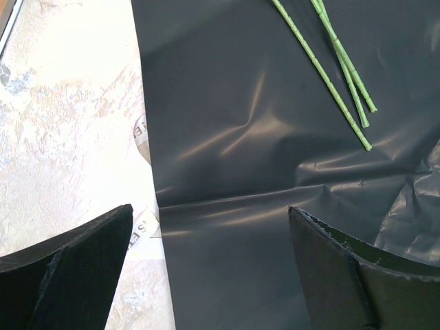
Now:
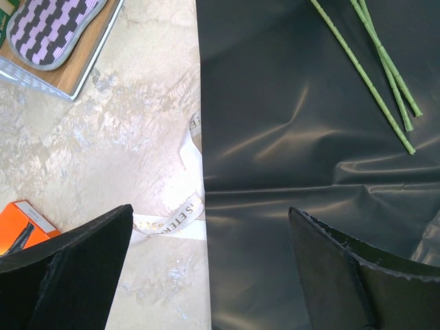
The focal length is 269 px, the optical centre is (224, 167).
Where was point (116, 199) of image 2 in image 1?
[51, 224]
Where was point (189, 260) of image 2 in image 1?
[147, 283]
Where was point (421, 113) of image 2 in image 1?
[375, 109]
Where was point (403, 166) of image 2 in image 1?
[361, 163]
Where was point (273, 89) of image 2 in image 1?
[227, 87]
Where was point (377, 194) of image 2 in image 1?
[338, 193]
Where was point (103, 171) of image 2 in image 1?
[30, 193]
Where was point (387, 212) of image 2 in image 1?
[348, 210]
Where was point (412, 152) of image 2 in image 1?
[369, 148]
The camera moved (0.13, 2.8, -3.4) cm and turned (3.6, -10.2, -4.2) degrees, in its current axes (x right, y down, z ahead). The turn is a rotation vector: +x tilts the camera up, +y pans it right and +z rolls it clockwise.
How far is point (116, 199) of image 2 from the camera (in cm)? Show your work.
Same point in image 1: (51, 224)
Lens distortion: small
Corrected for the turn = (51, 224) rotated by (-3.6, 10.2, 4.2) degrees = (107, 226)
Disparity in y = 226 - 199 = 27 px
Pixels from centre = 226 - 167 = 59 px
Depth = (focal length × move down - pixels from centre × move ahead) / disparity = (269 × 2.8 - 59 × (-3.4)) / 27 = (753.2 - (-200.6)) / 27 = 953.8 / 27 = 35.3 cm
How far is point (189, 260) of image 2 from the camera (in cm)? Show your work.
Same point in image 1: (147, 283)
Lens distortion: small
Corrected for the turn = (147, 283) rotated by (-3.6, 10.2, 4.2) degrees = (187, 295)
Disparity in y = 295 - 260 = 35 px
Pixels from centre = 295 - 167 = 128 px
Depth = (focal length × move down - pixels from centre × move ahead) / disparity = (269 × 2.8 - 128 × (-3.4)) / 35 = (753.2 - (-435.2)) / 35 = 1188.4 / 35 = 34.0 cm
